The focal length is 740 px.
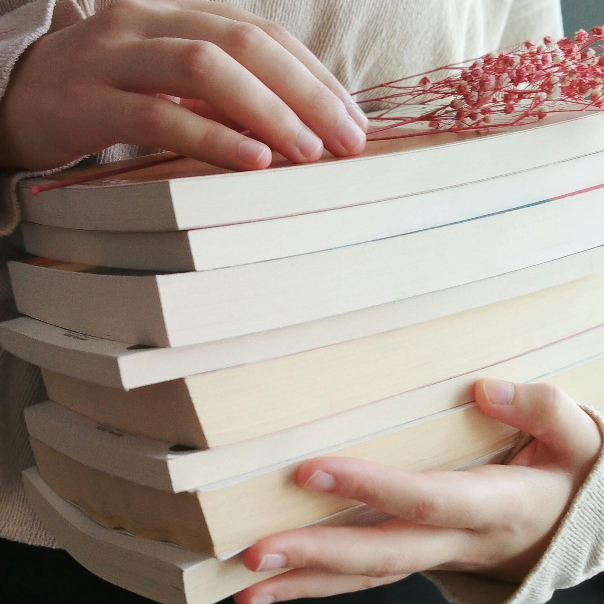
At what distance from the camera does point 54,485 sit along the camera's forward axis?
52 centimetres

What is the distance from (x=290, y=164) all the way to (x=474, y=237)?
0.12m

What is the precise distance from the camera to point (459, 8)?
715 mm

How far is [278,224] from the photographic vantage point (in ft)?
1.16

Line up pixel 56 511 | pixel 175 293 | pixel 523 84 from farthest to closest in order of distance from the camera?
pixel 523 84
pixel 56 511
pixel 175 293

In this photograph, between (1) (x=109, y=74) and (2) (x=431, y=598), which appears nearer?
(1) (x=109, y=74)

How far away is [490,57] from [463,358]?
0.62 feet

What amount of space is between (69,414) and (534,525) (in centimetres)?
31

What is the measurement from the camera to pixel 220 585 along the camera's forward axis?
402mm

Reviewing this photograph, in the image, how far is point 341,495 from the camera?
411 millimetres

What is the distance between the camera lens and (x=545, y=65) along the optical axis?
465 millimetres

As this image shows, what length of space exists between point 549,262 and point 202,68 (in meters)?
0.25

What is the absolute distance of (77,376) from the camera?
397mm

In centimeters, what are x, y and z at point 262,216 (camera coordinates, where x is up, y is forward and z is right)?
(4, 35, -2)

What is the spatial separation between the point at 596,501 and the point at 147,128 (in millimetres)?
390

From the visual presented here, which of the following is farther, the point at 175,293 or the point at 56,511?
the point at 56,511

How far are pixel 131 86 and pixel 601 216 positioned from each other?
318 millimetres

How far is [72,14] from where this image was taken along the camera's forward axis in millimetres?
480

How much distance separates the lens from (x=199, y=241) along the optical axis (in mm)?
334

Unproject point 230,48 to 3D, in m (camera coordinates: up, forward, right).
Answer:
(0.14, 0.40, -0.04)

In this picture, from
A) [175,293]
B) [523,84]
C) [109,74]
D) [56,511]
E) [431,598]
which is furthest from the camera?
[431,598]

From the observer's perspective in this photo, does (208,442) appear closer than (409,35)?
Yes

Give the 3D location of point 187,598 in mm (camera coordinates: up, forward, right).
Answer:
(-152, 388, -59)
